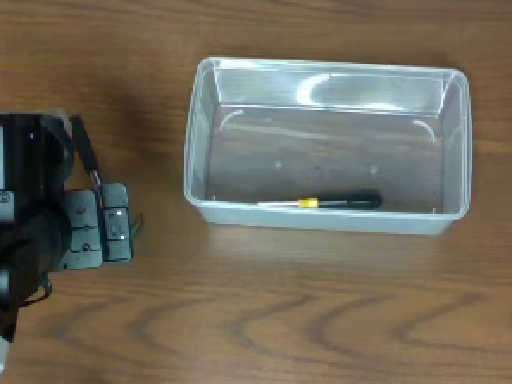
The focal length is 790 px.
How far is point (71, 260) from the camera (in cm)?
63.3
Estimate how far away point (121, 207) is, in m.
0.655
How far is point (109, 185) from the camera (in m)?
0.653
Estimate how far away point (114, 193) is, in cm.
65.4
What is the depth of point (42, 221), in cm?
57.3
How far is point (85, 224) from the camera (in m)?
0.630
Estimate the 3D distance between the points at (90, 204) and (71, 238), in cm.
3.2
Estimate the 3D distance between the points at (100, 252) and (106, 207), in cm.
4.2
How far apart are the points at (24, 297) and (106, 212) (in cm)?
16.9
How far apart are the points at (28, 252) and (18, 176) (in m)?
0.060
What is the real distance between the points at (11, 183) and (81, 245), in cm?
12.6
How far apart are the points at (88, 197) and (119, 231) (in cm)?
4.2
